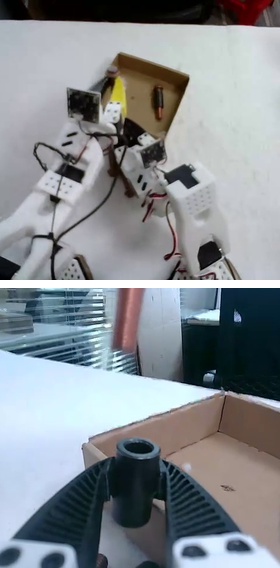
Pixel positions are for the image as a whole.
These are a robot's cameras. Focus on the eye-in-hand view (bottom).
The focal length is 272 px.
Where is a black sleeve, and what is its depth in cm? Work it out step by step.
Location: (137, 480)
Opposite edges: (133, 527), (135, 438)
Size in pixels = sqrt((135 - 133)^2 + (527 - 438)^2) = 89 px
Real size: about 3.9 cm
Depth = focal length * real size / size in pixels = 272 * 3.9 / 89 = 11.9 cm
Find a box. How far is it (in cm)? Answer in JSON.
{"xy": [251, 429], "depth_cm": 23.1}
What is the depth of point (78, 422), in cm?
29.5
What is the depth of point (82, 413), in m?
0.317
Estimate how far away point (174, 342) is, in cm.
116.1
